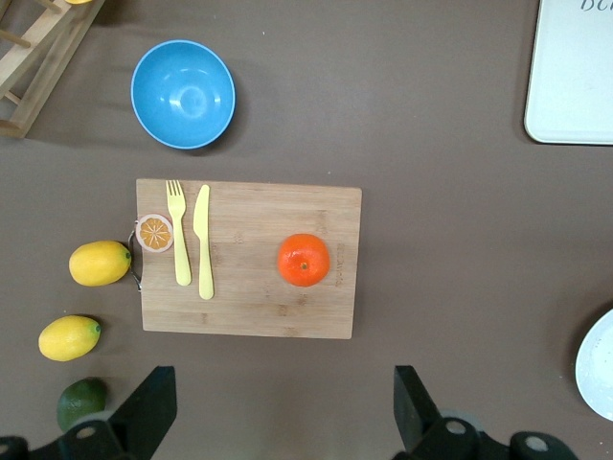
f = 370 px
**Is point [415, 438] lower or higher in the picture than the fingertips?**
Lower.

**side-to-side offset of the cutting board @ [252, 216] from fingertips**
7 cm left.

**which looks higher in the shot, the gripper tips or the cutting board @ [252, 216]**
The cutting board @ [252, 216].

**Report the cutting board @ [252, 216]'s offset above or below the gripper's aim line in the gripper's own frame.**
5 cm up.

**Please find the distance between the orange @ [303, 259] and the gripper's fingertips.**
34 cm.

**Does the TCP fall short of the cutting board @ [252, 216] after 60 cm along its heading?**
No.

